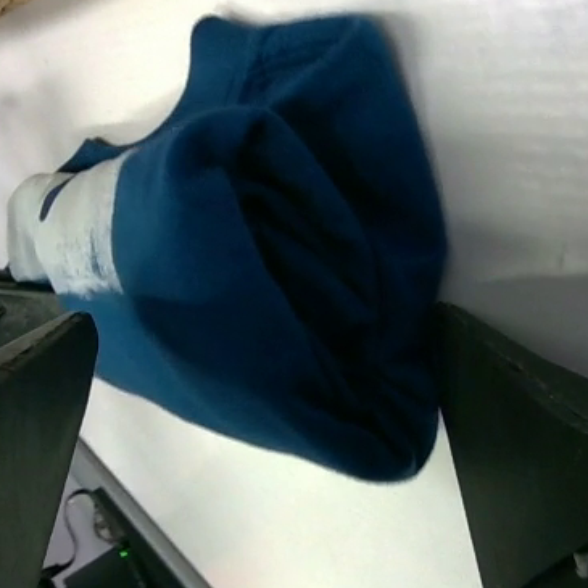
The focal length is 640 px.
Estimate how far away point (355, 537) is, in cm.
22.9
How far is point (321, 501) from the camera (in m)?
0.240
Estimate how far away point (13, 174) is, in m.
0.433
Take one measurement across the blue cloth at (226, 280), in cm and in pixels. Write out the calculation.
True size ≈ 10.5 cm
Opposite edges: (219, 431), (238, 24)
Size in the image = √((238 − 219)² + (431 − 24)²) = 407 px
